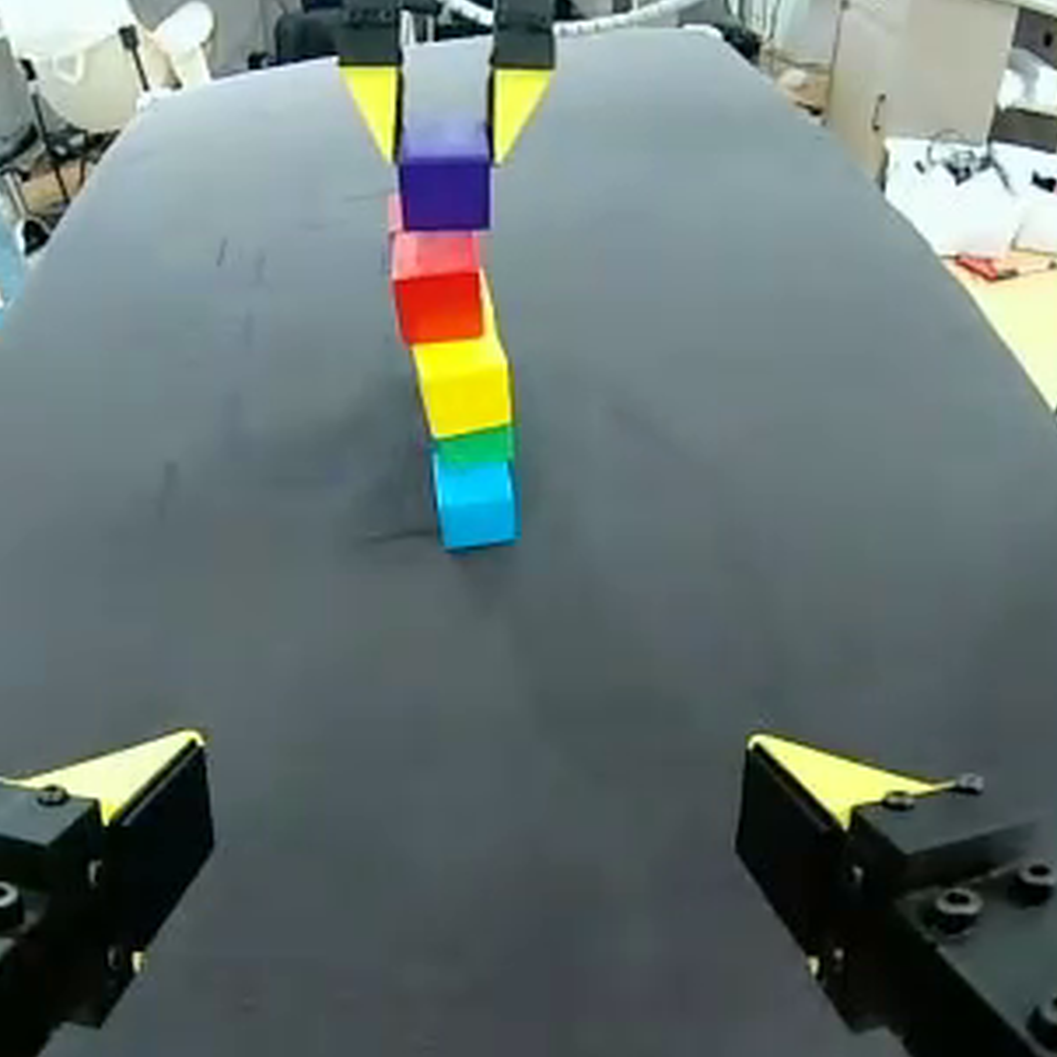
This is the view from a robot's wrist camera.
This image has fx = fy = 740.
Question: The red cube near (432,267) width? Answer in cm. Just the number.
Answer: 3.0

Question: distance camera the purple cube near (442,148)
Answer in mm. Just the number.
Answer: 229

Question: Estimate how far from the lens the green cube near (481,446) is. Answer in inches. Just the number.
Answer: 11.2

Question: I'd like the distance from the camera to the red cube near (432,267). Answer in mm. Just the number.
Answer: 244

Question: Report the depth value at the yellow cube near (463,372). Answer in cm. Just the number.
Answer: 25.4

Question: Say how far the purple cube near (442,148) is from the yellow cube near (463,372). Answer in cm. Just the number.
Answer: 7.8

